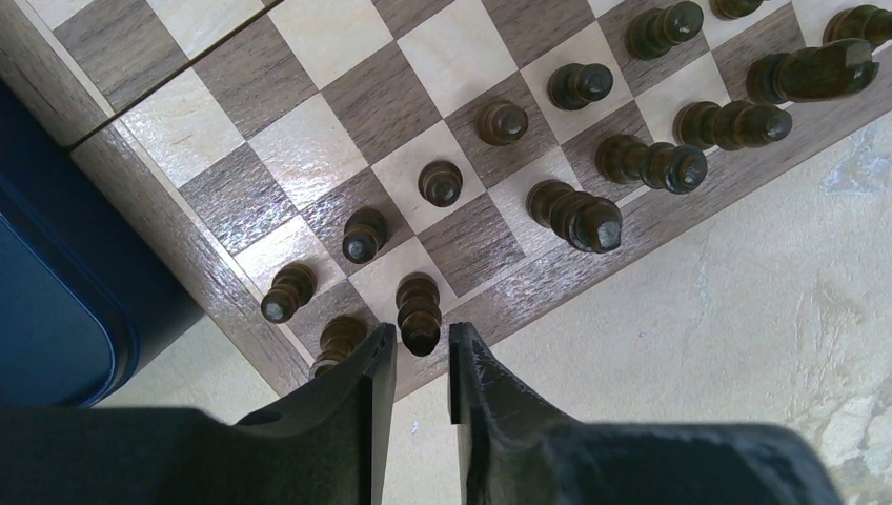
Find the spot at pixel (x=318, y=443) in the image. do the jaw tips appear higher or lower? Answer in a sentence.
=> The jaw tips are higher in the image.
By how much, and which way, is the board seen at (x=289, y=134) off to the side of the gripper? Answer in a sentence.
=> The left-right offset of the board seen at (x=289, y=134) with respect to the end effector is 4.8 cm to the left.
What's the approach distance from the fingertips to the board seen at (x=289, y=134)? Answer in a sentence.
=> Along the gripper's pointing direction, the board seen at (x=289, y=134) lies ahead of the fingertips by 5.4 cm.
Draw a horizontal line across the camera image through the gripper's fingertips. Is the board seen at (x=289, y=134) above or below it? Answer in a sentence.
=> The board seen at (x=289, y=134) appears above the gripper's fingertips in the camera image.
